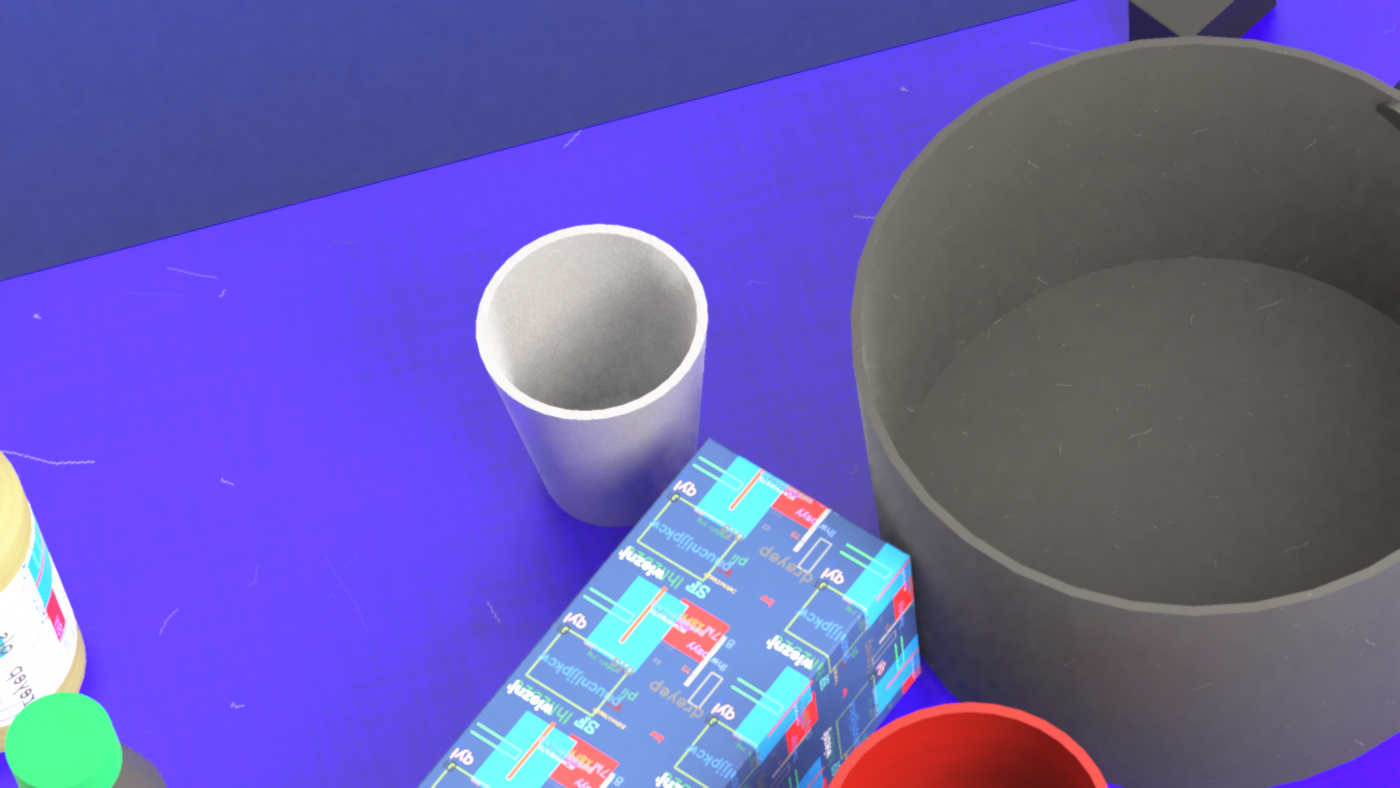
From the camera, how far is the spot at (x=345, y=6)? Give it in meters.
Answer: 1.96 meters
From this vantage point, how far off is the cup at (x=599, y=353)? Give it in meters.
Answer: 1.48 meters
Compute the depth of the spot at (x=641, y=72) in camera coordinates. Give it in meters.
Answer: 2.05 meters
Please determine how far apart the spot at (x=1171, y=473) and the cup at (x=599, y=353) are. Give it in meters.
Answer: 0.18 meters
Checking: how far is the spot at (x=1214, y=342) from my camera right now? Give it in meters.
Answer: 1.48 meters
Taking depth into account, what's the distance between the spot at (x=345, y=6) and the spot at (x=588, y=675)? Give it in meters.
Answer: 0.66 meters
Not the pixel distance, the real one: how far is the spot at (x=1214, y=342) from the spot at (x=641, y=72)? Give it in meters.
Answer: 0.61 meters
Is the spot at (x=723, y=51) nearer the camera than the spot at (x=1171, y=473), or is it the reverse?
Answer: The spot at (x=1171, y=473)
